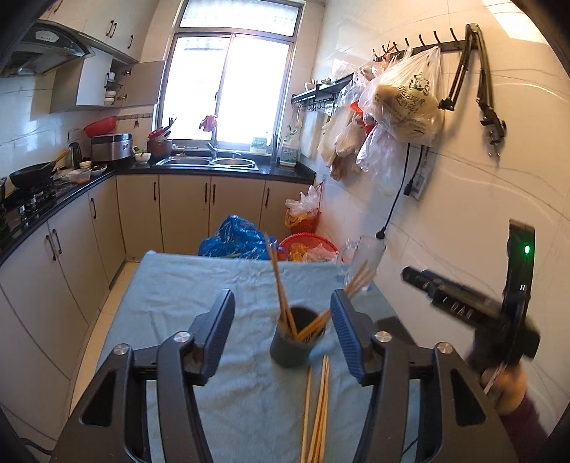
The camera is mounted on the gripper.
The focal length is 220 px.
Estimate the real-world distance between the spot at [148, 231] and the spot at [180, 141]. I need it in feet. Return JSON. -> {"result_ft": 2.9}
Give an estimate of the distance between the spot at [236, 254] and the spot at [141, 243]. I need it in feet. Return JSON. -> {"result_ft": 3.4}
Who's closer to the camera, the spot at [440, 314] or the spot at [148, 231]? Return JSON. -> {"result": "spot at [440, 314]"}
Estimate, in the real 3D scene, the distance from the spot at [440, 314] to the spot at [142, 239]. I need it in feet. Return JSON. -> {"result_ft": 5.9}
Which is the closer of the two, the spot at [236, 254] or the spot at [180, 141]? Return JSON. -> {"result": "spot at [236, 254]"}
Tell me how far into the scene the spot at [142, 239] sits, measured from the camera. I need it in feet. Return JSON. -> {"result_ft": 4.7}
